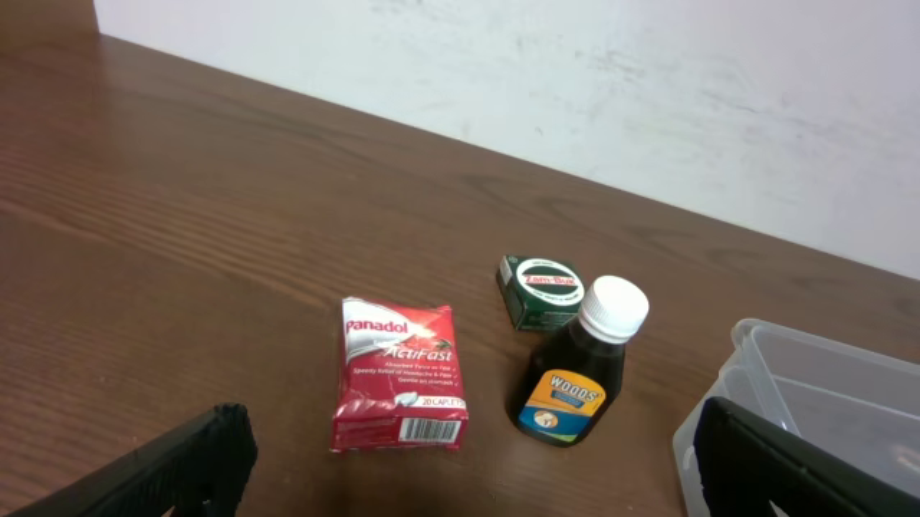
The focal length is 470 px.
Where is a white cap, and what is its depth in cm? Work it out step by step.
Position in the image: (614, 303)
Opposite edges: (597, 338), (629, 282)
Size in pixels = sqrt((629 - 597)**2 + (338 - 282)**2) = 64 px
Physical size ~ 3.3 cm
Depth = focal length * physical size / size in pixels = 470 * 3.3 / 64 = 24.2 cm
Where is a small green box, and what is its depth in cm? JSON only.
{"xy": [541, 286], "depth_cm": 35.9}
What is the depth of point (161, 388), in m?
0.249
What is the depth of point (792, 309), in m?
0.484
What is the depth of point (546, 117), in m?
0.588
